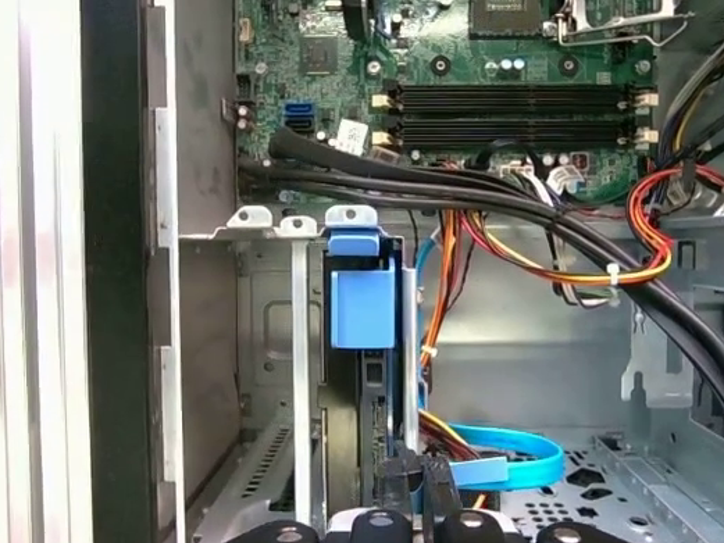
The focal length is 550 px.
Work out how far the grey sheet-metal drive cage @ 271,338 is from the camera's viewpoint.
13.6 inches.
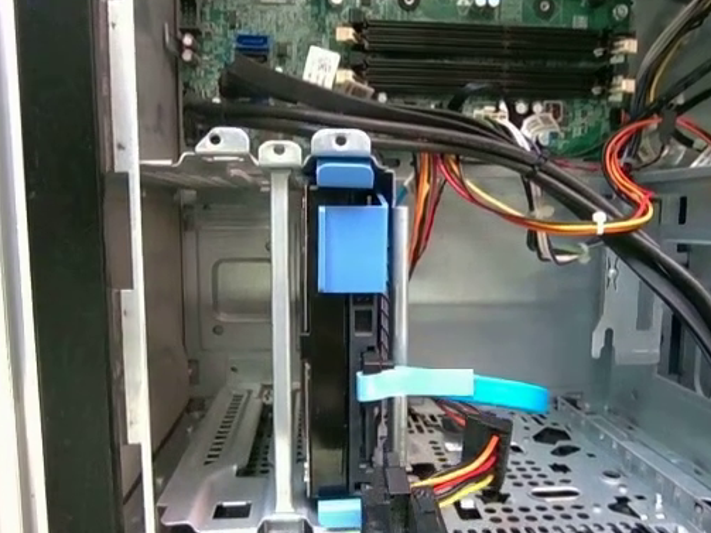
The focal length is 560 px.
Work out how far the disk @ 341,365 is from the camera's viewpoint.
6.9 inches.
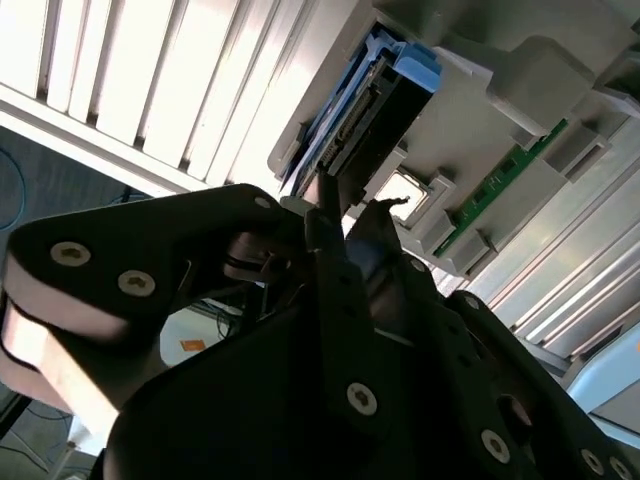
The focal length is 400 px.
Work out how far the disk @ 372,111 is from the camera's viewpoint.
5.9 inches.
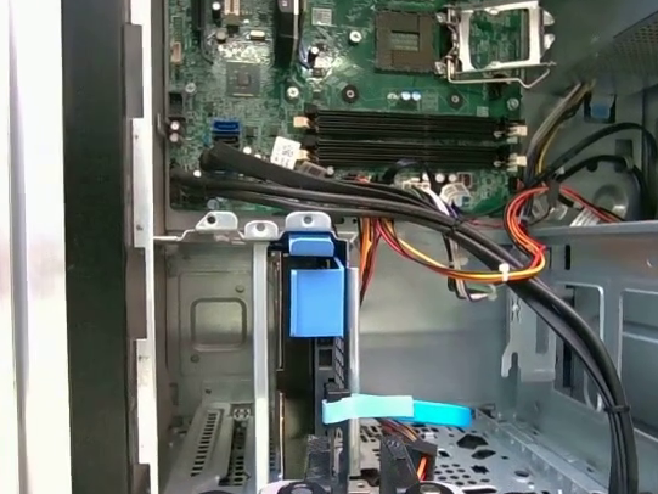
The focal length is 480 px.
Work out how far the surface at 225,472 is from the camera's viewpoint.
8.9 inches.
